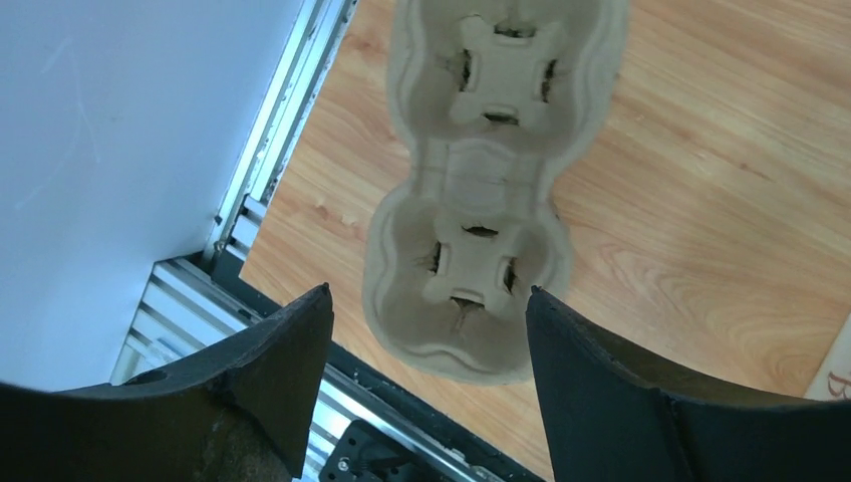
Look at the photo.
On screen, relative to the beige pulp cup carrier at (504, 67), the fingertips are lower.
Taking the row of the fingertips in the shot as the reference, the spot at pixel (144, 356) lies below it.
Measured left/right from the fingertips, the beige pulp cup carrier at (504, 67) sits 4 cm right.
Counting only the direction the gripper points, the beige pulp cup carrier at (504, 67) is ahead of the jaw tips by 14 cm.
